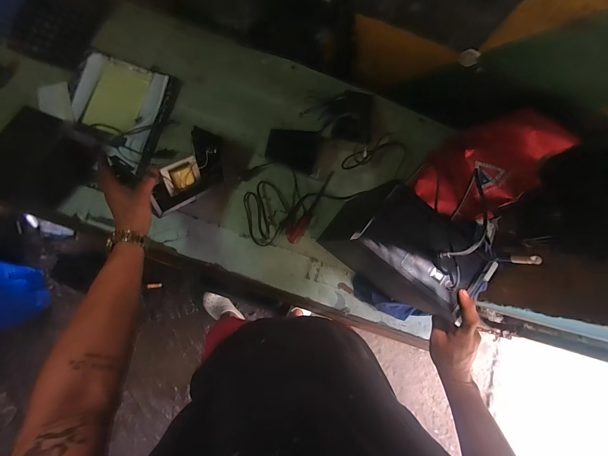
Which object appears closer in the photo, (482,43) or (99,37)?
(482,43)

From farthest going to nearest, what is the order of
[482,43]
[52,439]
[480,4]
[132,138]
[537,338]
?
[537,338], [132,138], [482,43], [480,4], [52,439]

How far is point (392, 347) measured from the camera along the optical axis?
1.419 m

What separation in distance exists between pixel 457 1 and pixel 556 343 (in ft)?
4.540

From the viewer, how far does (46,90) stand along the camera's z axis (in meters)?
0.629

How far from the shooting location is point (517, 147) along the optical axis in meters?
0.624

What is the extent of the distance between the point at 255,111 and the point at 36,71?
0.507 metres

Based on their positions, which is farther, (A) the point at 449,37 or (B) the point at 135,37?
(B) the point at 135,37

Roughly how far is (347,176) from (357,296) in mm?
298

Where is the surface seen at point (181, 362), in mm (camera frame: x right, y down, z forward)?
(-591, 649, 1352)

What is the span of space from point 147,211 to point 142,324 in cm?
110.1

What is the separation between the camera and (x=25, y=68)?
0.641m

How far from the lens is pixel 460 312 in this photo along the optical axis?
44.3 centimetres

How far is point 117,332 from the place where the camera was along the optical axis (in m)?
0.377

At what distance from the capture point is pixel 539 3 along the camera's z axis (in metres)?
0.451

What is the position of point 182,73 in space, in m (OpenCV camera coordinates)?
(-0.293, -0.372, 0.677)

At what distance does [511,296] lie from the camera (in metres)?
1.033

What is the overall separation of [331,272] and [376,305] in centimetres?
13.2

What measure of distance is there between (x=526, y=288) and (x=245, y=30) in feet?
3.921

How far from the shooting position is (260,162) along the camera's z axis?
680 mm

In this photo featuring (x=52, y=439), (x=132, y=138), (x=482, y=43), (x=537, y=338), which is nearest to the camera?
(x=52, y=439)

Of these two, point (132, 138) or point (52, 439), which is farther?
point (132, 138)

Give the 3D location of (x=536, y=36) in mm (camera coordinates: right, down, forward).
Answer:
(405, -333, 488)
